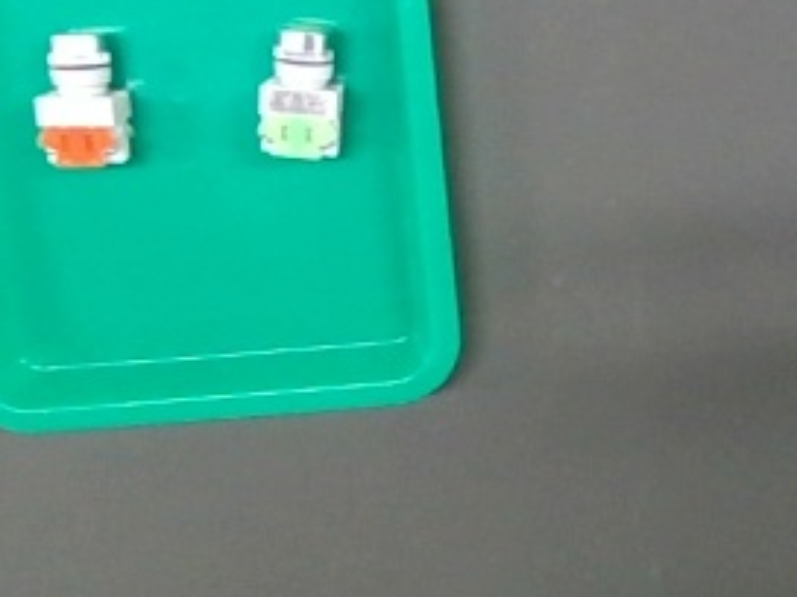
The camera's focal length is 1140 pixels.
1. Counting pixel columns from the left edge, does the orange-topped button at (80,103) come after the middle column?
No.
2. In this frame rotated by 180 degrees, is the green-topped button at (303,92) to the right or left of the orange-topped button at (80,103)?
Left.
